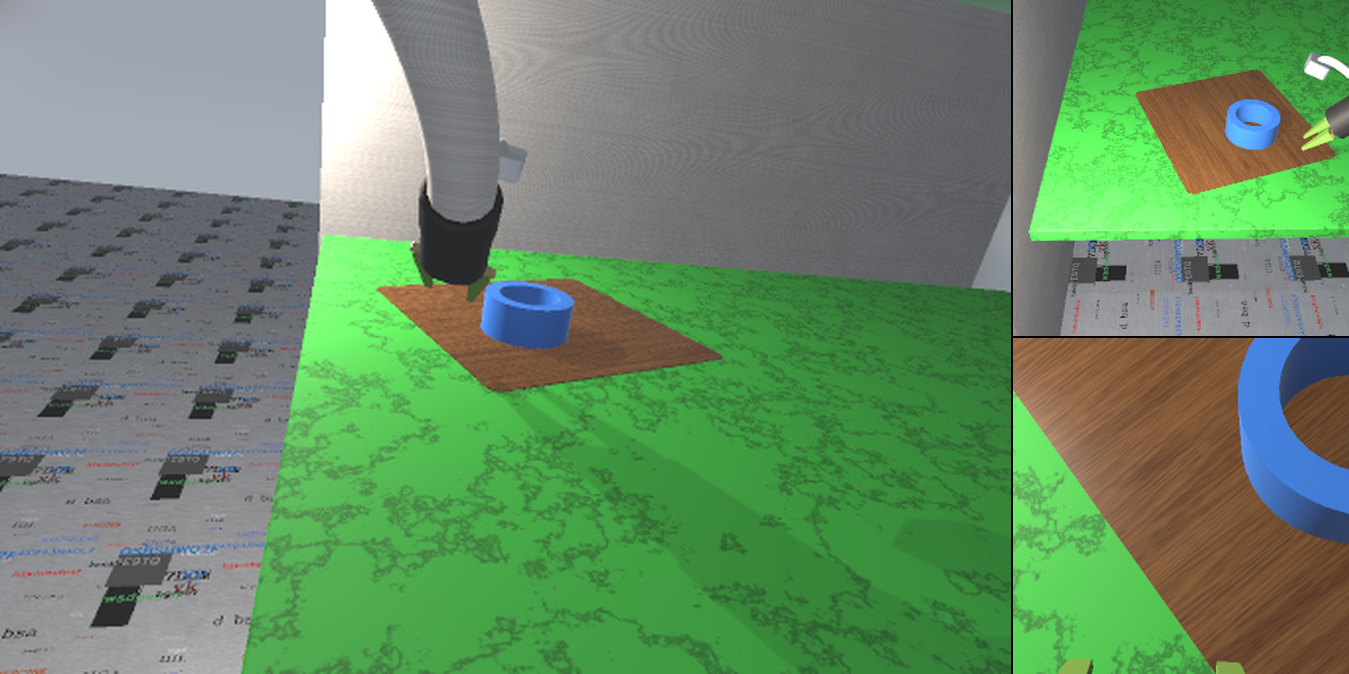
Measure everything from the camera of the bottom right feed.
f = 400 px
The estimated depth of point (1078, 508) from the camera is 22.4 centimeters.
The direct distance between point (1101, 446) and point (1282, 465) works out to 11.4 centimeters.
The distance from the camera to point (1028, 429) minus the distance to point (1282, 465) comes out to 8.7 centimeters.
Between point (1262, 558) and point (1097, 468), the distance is 10.4 centimeters.
When point (1097, 468) and point (1262, 558) are compared by camera distance, the farther is point (1097, 468).
The real-world distance between point (1028, 429) and point (1078, 508) is approximately 6.3 centimeters.
